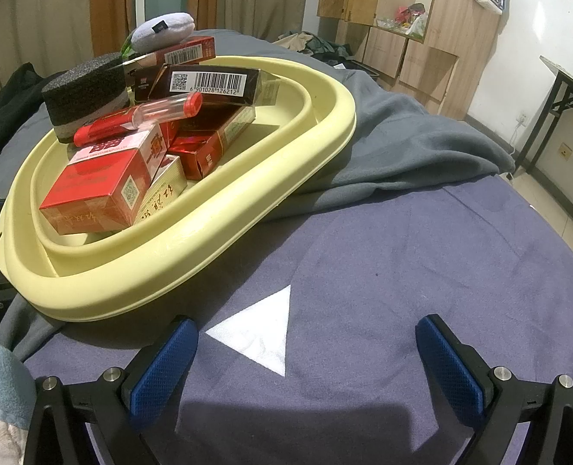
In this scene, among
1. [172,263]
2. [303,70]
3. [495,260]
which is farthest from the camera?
[303,70]

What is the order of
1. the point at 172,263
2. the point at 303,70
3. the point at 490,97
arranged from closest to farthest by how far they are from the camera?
1. the point at 172,263
2. the point at 303,70
3. the point at 490,97

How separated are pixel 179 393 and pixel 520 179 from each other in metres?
1.751

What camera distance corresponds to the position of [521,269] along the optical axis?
0.358 ft

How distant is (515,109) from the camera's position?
3.767 ft

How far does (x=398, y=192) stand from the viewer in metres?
0.157

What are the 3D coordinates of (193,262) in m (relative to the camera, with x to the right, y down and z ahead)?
(-0.032, 0.010, 0.087)

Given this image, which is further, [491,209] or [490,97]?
[490,97]

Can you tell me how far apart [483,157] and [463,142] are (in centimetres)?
2.7

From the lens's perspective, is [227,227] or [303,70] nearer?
[227,227]

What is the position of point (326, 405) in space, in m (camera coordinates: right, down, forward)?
(0.014, 0.063, 0.083)

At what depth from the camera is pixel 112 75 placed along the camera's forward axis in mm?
125

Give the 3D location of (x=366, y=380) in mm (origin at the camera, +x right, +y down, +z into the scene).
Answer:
(30, 57, 87)

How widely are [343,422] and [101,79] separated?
223mm

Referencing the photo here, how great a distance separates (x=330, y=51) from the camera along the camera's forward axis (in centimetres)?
168.8

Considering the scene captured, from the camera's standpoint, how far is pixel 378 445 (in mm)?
69

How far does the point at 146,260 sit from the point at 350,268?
88mm

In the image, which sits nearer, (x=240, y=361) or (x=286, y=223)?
(x=240, y=361)

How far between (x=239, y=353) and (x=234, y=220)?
5.2 centimetres

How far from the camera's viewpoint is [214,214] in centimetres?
8.9

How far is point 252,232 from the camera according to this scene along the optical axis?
13.7 cm

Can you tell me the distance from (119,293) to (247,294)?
0.182 feet

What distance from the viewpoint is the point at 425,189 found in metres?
0.159
